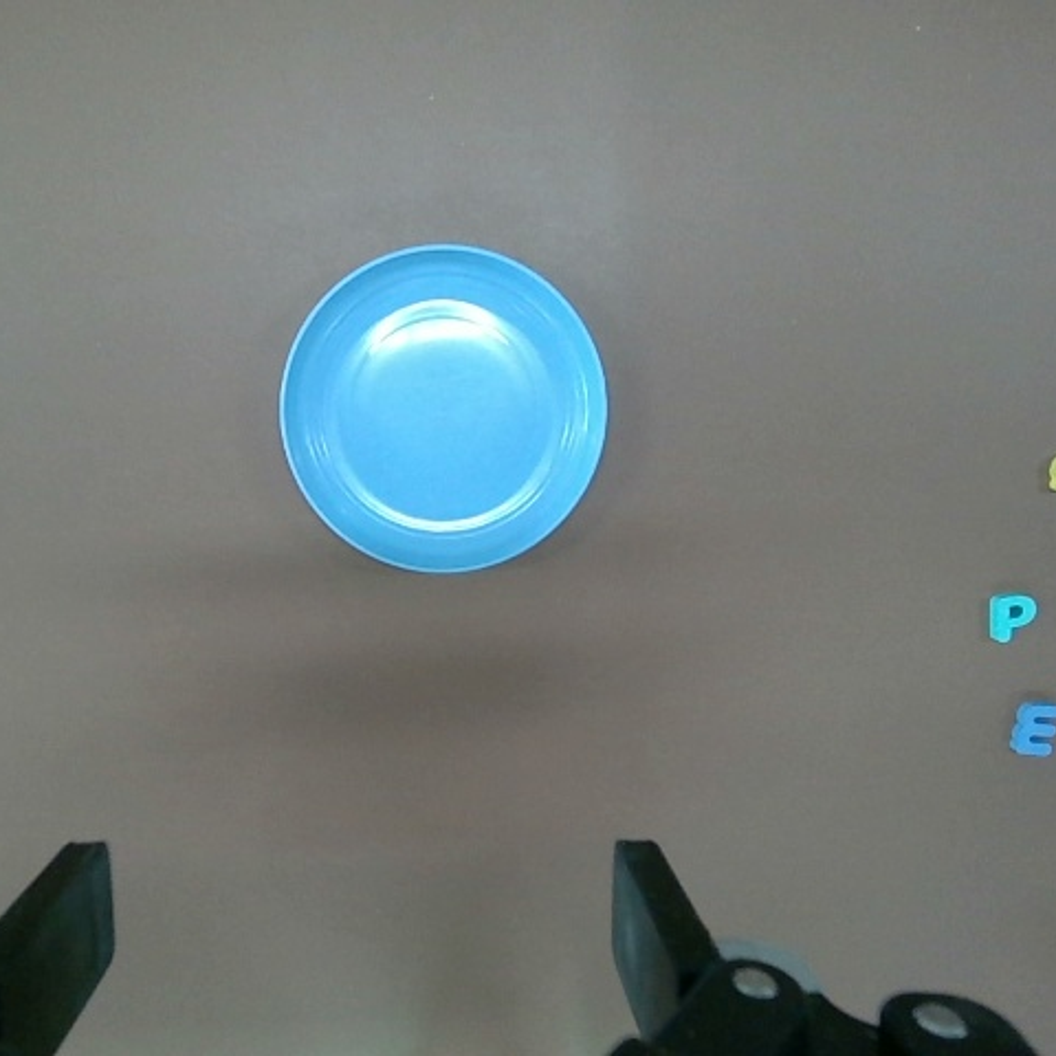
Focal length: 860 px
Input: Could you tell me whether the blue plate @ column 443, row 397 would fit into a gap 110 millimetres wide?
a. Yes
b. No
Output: b.
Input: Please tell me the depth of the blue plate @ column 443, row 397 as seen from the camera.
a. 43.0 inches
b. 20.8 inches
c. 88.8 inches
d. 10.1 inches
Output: b.
